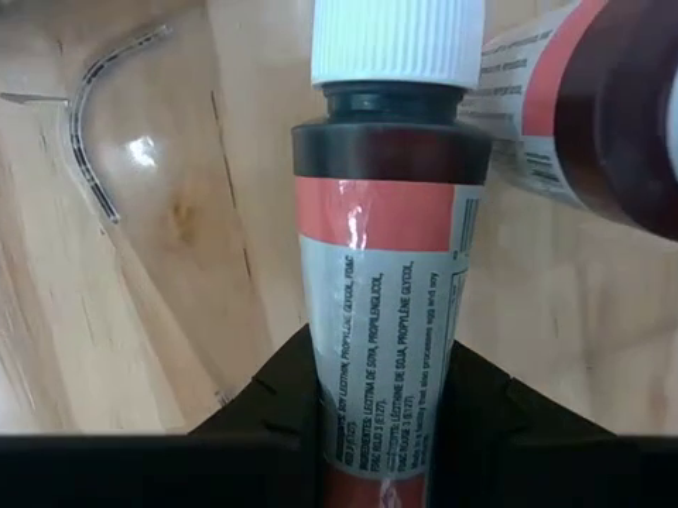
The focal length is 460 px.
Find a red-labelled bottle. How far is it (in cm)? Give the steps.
Position in the image: (387, 282)
Opposite edges: (301, 254), (468, 254)
Span in the image = 468 - 301 = 167 px
Actual span ≈ 2.4 cm
Distance from the camera = focal length × actual span / span in the image = 460 × 2.4 / 167 = 6.6 cm
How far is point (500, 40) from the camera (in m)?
0.101
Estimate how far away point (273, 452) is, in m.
0.037
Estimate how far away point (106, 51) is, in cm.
11.0
